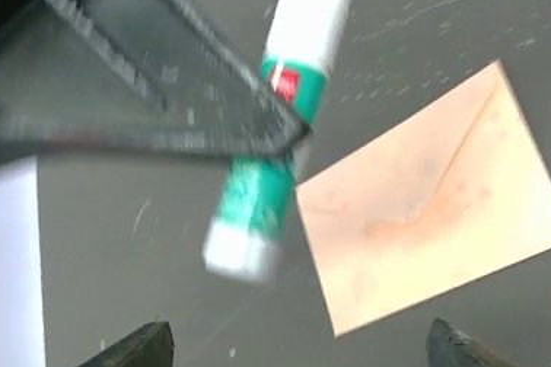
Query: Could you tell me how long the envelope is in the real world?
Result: 6.3 inches
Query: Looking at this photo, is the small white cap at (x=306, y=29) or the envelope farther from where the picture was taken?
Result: The envelope
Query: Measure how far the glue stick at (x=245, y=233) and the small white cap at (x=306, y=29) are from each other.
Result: 2.4 inches
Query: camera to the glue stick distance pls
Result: 6.4 inches
